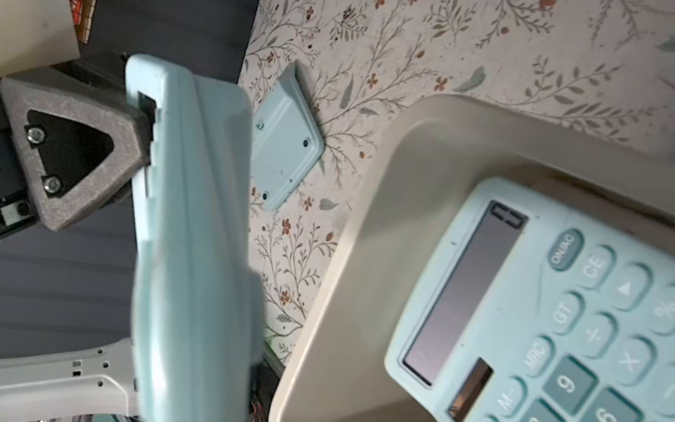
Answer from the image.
What's the depth of the spot at pixel (x=660, y=293) in this frame, in centimeters? Answer in a sentence. From the viewpoint of this photo, the spot at pixel (x=660, y=293) is 19.4 centimeters away.
Say whether the spot at pixel (x=343, y=134) sits closer to the lens than the spot at pixel (x=133, y=162) does. True or false? false
How far away from the viewer does the spot at pixel (x=501, y=397) sit, in centimeters? Answer in a sentence. The camera is separated from the spot at pixel (x=501, y=397) by 22.7 centimeters.
Would the spot at pixel (x=538, y=194) be more than 10 centimeters from the camera in this shot? True or false? true
Estimate depth: the spot at pixel (x=109, y=102). [centimeters] Answer in a sentence. The depth of the spot at pixel (x=109, y=102) is 15.6 centimeters.
At what distance from the camera does the spot at pixel (x=279, y=345) appear, in centimeters? Answer in a sentence. The spot at pixel (x=279, y=345) is at a depth of 55.1 centimeters.
